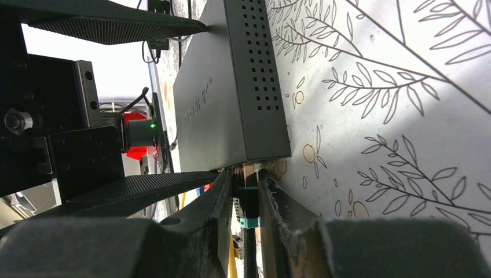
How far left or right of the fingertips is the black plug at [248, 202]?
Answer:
right 0.001 m
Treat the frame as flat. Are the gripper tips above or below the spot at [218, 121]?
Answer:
below
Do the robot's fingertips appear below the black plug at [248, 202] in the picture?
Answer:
no
